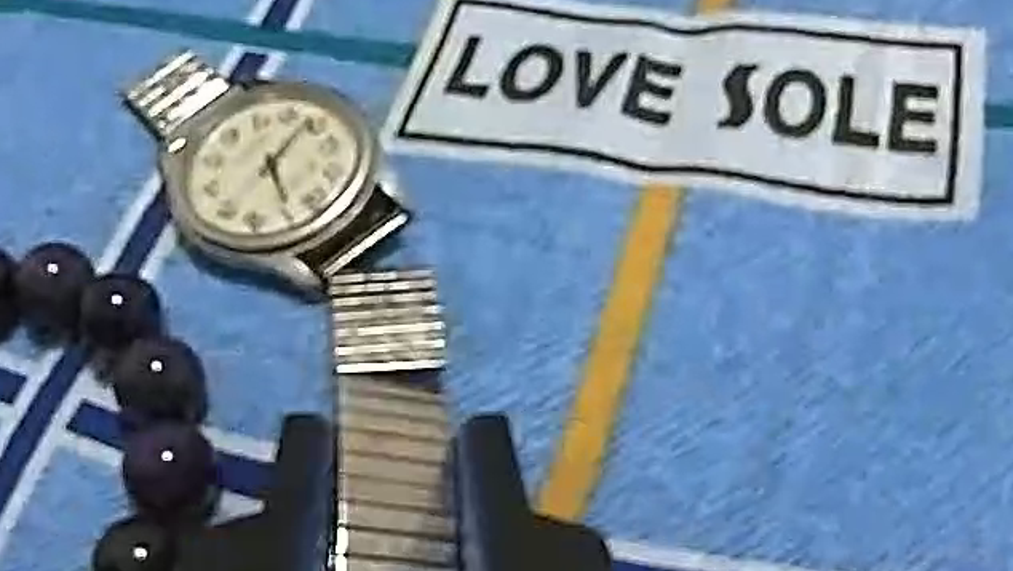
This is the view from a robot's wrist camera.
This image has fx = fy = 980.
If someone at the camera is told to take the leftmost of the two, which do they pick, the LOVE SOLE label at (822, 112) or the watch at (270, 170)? The watch.
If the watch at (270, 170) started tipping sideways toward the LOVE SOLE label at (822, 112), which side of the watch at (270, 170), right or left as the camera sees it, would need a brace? Right.
